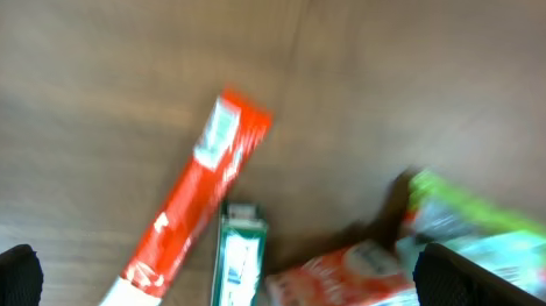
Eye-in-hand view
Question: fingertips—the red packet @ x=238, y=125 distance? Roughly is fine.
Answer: 13 centimeters

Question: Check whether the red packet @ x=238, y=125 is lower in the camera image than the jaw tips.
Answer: no

